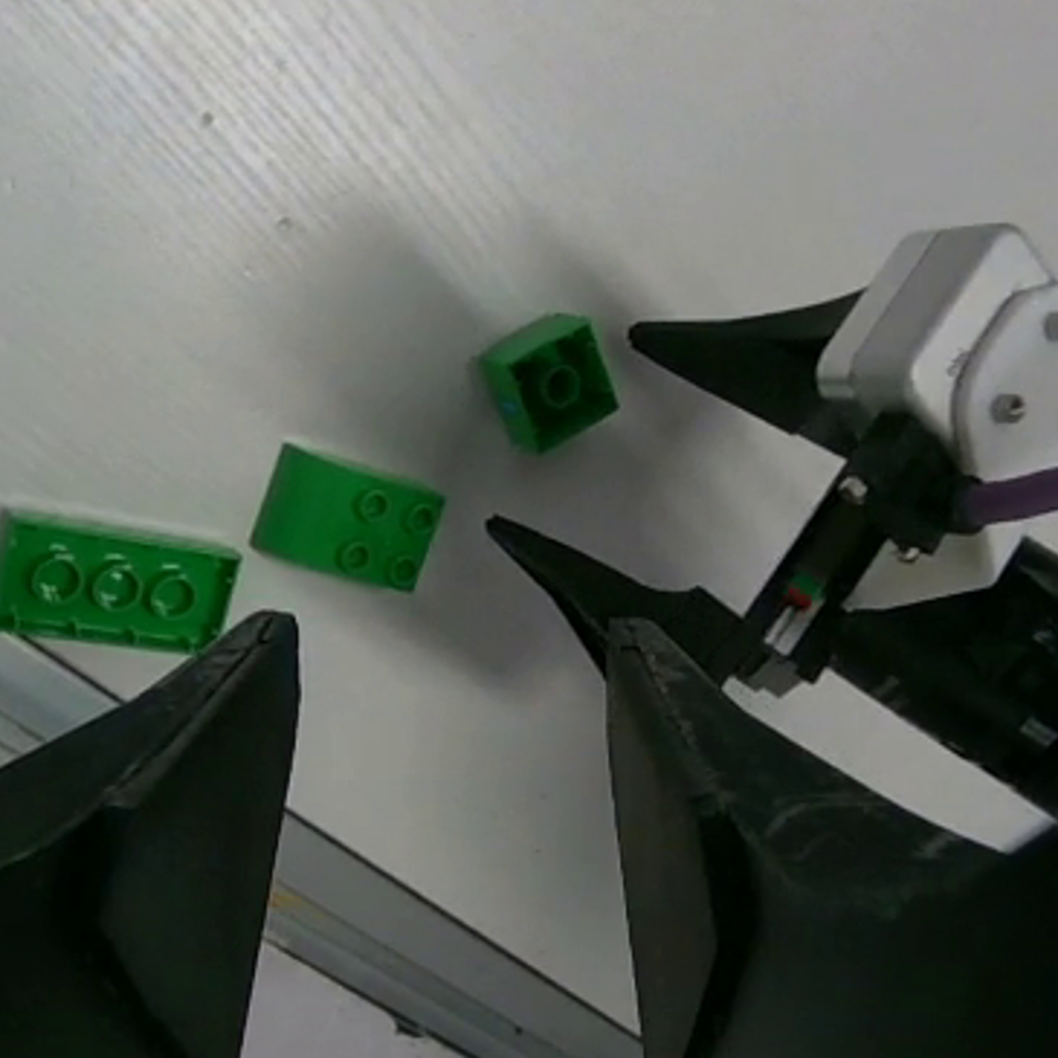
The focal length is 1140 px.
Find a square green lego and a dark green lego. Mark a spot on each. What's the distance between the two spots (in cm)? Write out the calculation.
Square green lego: at (546, 372), depth ≈ 34.4 cm
Dark green lego: at (352, 523), depth ≈ 33.0 cm
Difference in the image plane ≈ 7.3 cm
Depth difference = 34.4 - 33.0 = 1.4 cm
Distance = sqrt(difference in the image plane^2 + depth difference^2) = sqrt(7.3^2 + 1.4^2) = 7.4 cm
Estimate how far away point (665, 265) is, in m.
0.378
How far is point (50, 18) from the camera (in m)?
0.277
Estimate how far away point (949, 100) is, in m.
0.416
